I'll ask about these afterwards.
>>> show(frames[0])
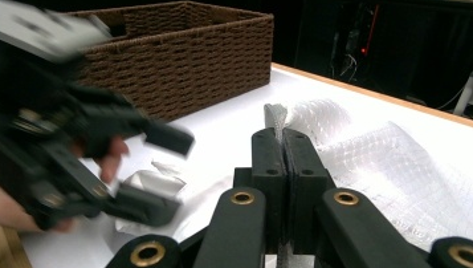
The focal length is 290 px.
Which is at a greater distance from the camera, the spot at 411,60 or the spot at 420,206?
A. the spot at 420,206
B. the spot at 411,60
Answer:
B
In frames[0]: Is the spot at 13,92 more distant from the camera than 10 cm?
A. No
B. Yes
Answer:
B
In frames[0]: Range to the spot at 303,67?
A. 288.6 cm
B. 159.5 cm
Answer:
B
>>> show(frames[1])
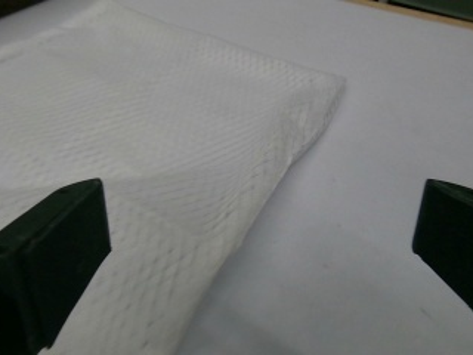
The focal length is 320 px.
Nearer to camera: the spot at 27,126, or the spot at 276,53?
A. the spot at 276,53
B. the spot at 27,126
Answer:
B
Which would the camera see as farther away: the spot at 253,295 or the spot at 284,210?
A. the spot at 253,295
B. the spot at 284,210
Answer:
B
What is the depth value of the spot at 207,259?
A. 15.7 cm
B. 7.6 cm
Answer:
A
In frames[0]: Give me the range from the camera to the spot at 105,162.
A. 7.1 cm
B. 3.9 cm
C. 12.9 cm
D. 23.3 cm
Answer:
D
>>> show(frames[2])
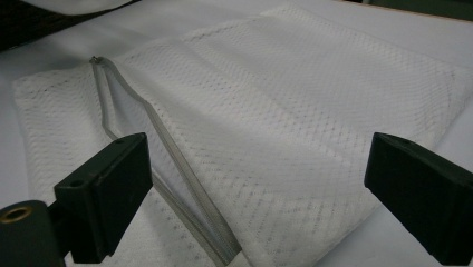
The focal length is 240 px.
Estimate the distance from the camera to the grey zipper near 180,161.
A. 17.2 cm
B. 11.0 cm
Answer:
A
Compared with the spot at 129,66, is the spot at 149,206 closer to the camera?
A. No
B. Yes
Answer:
B
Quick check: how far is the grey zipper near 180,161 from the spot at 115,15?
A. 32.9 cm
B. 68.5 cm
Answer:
A
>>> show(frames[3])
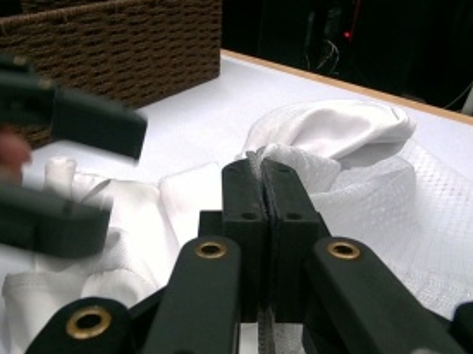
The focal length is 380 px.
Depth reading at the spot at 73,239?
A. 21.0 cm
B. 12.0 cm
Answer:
B
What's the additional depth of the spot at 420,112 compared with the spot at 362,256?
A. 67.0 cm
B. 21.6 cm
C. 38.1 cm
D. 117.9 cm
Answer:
C
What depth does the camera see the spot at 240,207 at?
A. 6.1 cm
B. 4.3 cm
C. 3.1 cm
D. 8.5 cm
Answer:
D
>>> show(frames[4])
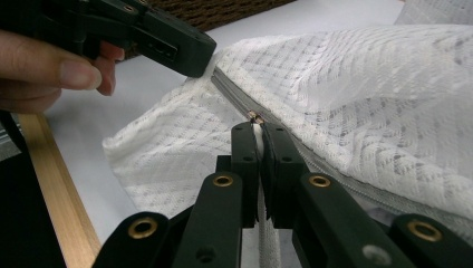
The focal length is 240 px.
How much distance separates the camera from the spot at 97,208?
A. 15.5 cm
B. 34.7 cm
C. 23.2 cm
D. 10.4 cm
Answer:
A
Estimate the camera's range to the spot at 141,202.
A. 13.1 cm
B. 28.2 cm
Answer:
A
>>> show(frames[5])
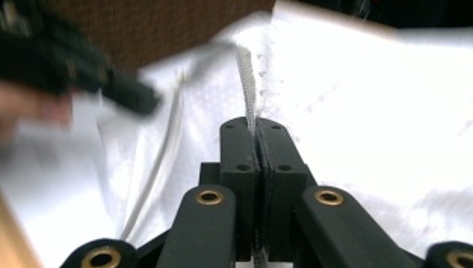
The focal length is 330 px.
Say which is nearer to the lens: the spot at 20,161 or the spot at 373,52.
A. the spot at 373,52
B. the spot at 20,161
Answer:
B
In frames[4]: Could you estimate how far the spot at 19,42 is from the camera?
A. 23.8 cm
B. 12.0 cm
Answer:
B
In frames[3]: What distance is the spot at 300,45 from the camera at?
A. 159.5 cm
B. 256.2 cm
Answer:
A
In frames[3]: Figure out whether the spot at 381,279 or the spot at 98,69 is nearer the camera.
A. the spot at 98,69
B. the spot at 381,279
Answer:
B
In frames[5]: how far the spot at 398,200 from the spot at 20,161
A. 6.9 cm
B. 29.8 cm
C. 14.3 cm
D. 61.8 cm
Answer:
B
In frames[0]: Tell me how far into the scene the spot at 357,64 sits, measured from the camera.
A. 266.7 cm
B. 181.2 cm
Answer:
B
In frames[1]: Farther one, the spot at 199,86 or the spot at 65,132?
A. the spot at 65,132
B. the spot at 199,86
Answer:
B
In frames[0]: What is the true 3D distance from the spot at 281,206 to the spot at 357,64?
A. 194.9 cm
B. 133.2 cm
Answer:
A
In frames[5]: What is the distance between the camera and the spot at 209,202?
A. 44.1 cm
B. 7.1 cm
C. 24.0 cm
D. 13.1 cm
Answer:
B
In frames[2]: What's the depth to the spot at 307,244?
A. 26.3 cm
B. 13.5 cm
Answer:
B
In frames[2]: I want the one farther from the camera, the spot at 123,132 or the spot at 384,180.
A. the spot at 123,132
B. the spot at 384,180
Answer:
A
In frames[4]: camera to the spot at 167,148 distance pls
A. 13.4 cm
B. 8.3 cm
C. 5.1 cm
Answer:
A
